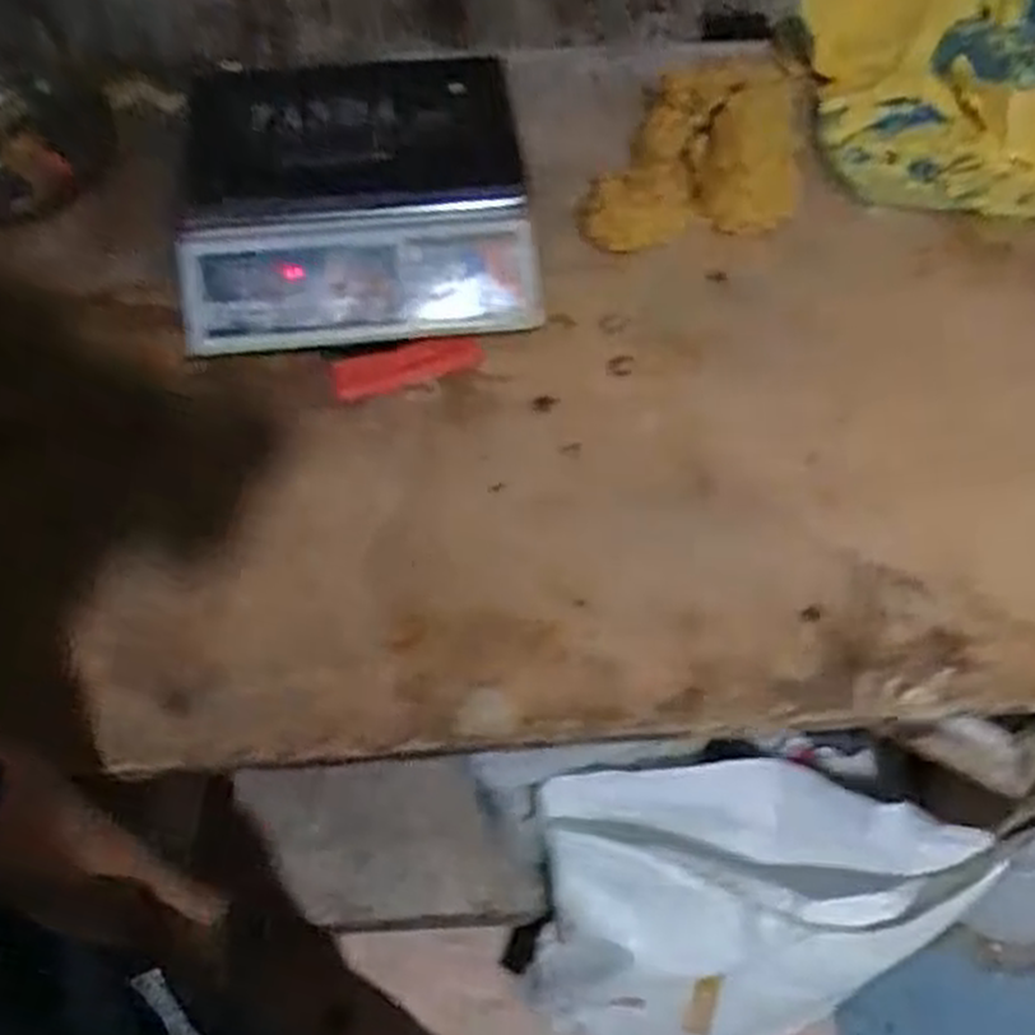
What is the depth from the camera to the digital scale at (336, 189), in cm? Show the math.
Opposite edges: (175, 242), (537, 244)
Physical size across the view ≈ 35.9 cm
Apparent size = √((537 − 175)² + (244 − 242)²) = 362 px
Focal length ≈ 1010 px
Depth = focal length × physical size / apparent size = 1010 × 35.9 / 362 = 100.2 cm
